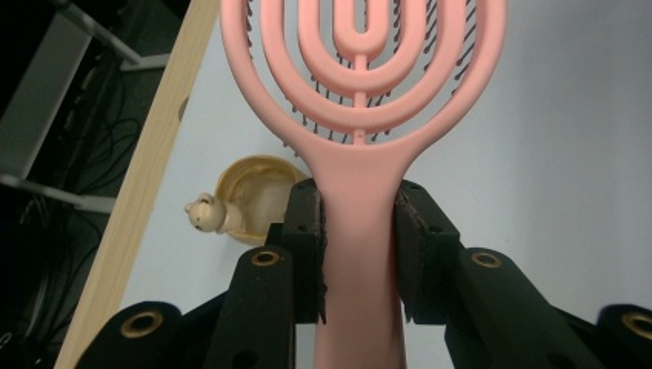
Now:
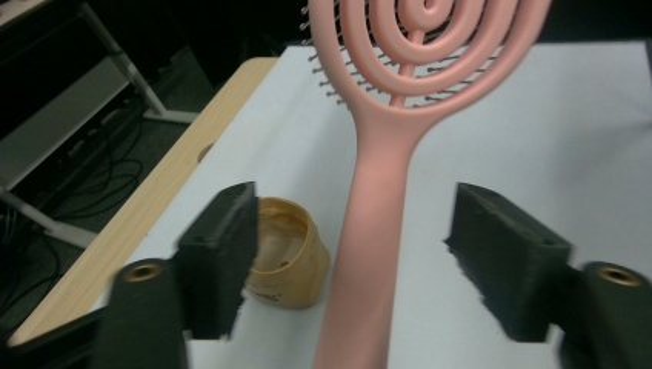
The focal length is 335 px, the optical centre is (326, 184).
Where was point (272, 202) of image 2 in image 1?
[255, 160]
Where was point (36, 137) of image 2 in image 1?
[25, 121]
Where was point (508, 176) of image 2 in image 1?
[507, 65]
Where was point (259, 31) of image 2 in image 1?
out of view
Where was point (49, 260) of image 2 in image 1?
[90, 232]
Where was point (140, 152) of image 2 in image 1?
[132, 110]
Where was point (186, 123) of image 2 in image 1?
[166, 67]
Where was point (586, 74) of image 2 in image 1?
out of view
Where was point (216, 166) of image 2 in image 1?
[197, 123]
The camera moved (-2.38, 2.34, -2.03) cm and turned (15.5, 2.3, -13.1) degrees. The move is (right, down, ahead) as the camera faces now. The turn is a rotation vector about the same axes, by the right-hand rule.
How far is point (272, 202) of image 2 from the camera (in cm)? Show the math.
Match in image 1: (255, 160)
Lens distortion: small
Corrected for the turn = (255, 160) rotated by (-15.5, -2.3, 13.1) degrees = (237, 233)
Disparity in x = 237 - 272 = -35 px
Pixels from centre = 237 - 326 = -89 px
Depth = (focal length × move right - pixels from centre × move ahead) / disparity = (335 × (-2.38) - (-89) × (-2.03)) / (-35) = (-797.3 - 180.67) / (-35) = -977.97 / (-35) = 27.9 cm
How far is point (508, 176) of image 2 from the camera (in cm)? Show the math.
Match in image 1: (507, 65)
Lens distortion: small
Corrected for the turn = (507, 65) rotated by (-15.5, -2.3, 13.1) degrees = (494, 200)
Disparity in y = 200 - 176 = 24 px
Pixels from centre = 200 - 184 = 16 px
Depth = (focal length × move down - pixels from centre × move ahead) / disparity = (335 × 2.34 - 16 × (-2.03)) / 24 = (783.9 - (-32.48)) / 24 = 816.38 / 24 = 34.0 cm
